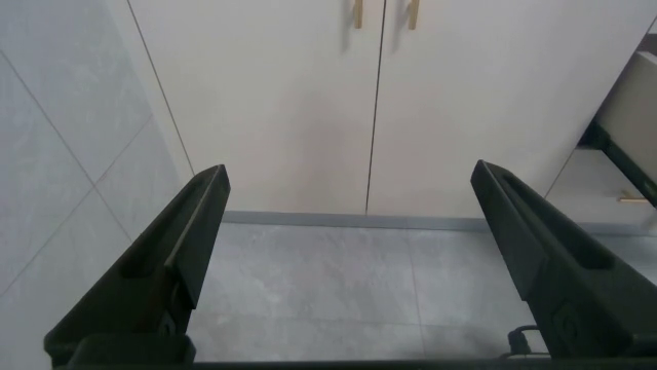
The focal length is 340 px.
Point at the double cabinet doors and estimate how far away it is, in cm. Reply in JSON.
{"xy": [369, 103], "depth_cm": 62.9}
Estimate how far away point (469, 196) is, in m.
0.788
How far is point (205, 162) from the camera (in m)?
0.759
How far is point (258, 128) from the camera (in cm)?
68.5
